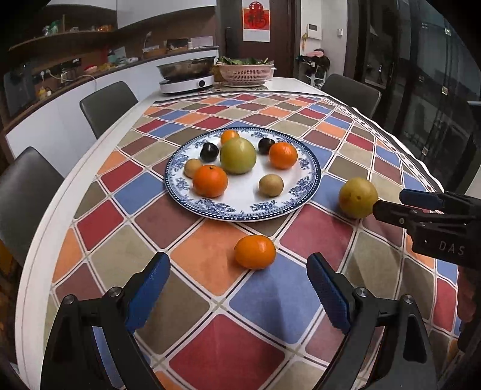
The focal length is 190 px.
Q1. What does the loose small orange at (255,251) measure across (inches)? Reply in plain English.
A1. The span of the loose small orange at (255,251) from edge to edge is 1.4 in.

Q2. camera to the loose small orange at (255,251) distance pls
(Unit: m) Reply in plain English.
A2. The loose small orange at (255,251) has a depth from the camera of 0.144 m.

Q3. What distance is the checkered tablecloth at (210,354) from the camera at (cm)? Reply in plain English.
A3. From where the picture was taken, the checkered tablecloth at (210,354) is about 10.6 cm away.

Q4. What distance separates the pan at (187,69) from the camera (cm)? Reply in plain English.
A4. From the viewpoint of this photo, the pan at (187,69) is 56.4 cm away.

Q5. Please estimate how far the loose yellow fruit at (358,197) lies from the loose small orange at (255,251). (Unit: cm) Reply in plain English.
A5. The 3D distance between the loose yellow fruit at (358,197) and the loose small orange at (255,251) comes to 12.2 cm.

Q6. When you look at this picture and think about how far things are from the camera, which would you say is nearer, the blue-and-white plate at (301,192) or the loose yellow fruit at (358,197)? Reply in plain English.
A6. The nearer to the camera, of the blue-and-white plate at (301,192) and the loose yellow fruit at (358,197), is the loose yellow fruit.

